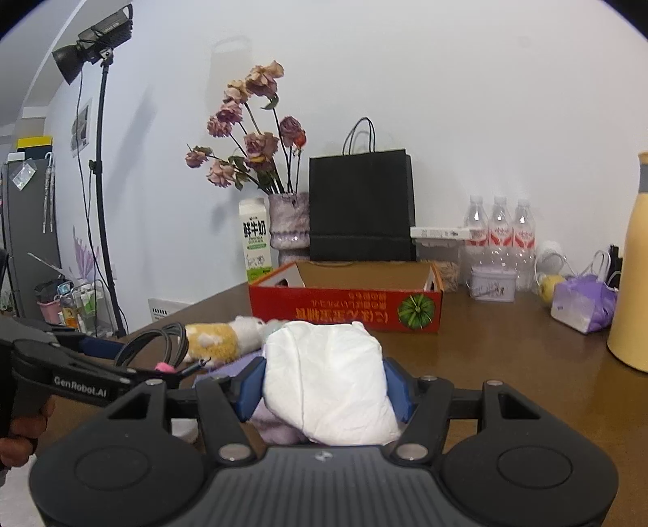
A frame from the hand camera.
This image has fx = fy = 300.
**camera-to-surface at (x=118, y=268) minus camera-to-surface at (x=284, y=226)?**
65.4 cm

**checking depth order, the surface at (x=321, y=212) or the surface at (x=460, y=372) nearer the camera?**
the surface at (x=460, y=372)

**In the actual world, the surface at (x=321, y=212) is how far from the surface at (x=567, y=274)?**
63.8 cm

**Estimate depth: the surface at (x=567, y=274).**
55.4 cm

